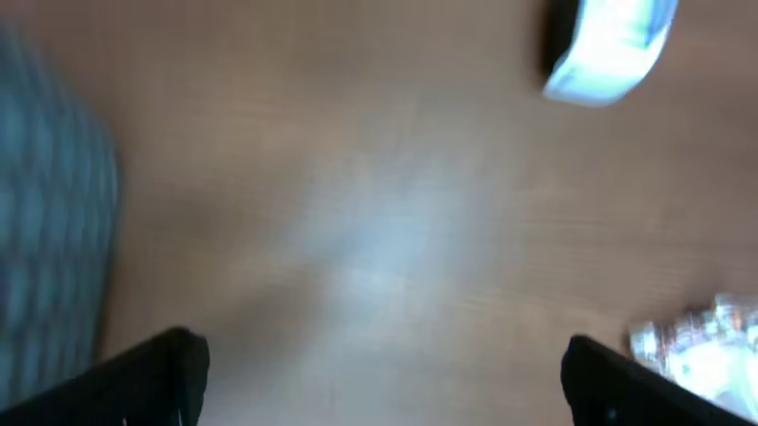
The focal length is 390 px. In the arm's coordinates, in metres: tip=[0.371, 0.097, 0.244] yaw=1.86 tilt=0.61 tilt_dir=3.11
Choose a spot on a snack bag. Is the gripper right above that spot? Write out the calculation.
Snack bag: at (700, 343)
Spot straight below the gripper: (319, 283)
Error right in the picture ≈ 0.371 m
Error up in the picture ≈ -0.059 m
Picture right, in the arm's axes = (cos(yaw), sin(yaw)) = (cos(1.86), sin(1.86)) = (-0.285, 0.958)
Picture up, in the arm's axes = (-sin(yaw), cos(yaw)) = (-0.958, -0.285)
Move = error right × picture right + error up × picture up = 0.371 × (-0.285, 0.958) + (-0.059) × (-0.958, -0.285) = (-0.049, 0.372) m
Goal = tip + move = (0.371, 0.097) + (-0.049, 0.372) = (0.322, 0.469) m
Distance to move = √((-0.049)² + 0.372²) = 0.375 m
Lined up (within 0.02 m)? 0.375 ≥ 0.02, so no
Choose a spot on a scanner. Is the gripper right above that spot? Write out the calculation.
Scanner: at (609, 47)
Spot straight below the gripper: (319, 283)
Error right in the picture ≈ 0.259 m
Error up in the picture ≈ 0.220 m
Picture right, in the arm's axes = (cos(yaw), sin(yaw)) = (cos(1.86), sin(1.86)) = (-0.285, 0.958)
Picture up, in the arm's axes = (-sin(yaw), cos(yaw)) = (-0.958, -0.285)
Move = error right × picture right + error up × picture up = 0.259 × (-0.285, 0.958) + 0.220 × (-0.958, -0.285) = (-0.285, 0.185) m
Goal = tip + move = (0.371, 0.097) + (-0.285, 0.185) = (0.086, 0.282) m
Distance to move = √((-0.285)² + 0.185²) = 0.340 m
Lined up (within 0.02 m)? 0.340 ≥ 0.02, so no
